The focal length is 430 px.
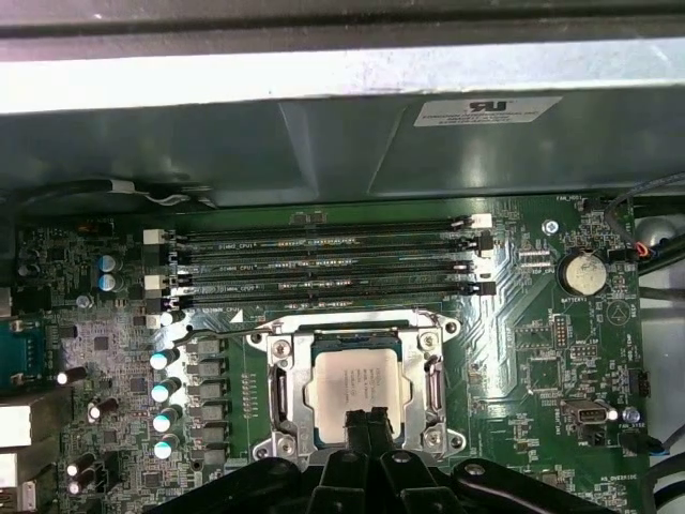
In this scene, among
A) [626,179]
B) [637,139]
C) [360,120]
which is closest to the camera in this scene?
[360,120]

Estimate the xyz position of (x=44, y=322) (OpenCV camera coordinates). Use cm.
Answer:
(-14.3, 3.0, 20.2)

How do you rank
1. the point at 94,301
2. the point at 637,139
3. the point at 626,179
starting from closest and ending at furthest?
1. the point at 637,139
2. the point at 626,179
3. the point at 94,301

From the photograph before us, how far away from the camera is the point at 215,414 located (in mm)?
197

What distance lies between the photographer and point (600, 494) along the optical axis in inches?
8.14

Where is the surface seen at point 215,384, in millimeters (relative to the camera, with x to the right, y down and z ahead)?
(-58, 57, 197)

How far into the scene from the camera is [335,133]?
0.363ft

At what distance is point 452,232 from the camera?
0.204 meters

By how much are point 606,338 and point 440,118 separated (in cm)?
16.9

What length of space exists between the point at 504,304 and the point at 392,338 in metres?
0.058

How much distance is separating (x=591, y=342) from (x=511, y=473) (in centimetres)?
13.3

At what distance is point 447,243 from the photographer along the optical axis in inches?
8.02

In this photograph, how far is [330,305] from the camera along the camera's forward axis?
0.671 feet

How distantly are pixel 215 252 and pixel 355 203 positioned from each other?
71 millimetres

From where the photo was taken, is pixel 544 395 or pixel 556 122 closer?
pixel 556 122

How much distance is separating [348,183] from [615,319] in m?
0.152

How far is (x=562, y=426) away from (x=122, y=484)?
215mm

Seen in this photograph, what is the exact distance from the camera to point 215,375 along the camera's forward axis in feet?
0.647

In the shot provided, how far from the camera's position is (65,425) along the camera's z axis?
198 mm

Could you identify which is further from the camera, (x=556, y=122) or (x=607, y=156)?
(x=607, y=156)

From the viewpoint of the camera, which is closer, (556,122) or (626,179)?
(556,122)

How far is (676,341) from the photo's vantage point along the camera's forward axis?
224 millimetres

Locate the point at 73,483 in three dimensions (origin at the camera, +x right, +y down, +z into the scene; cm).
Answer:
(-12.1, 10.0, 19.0)
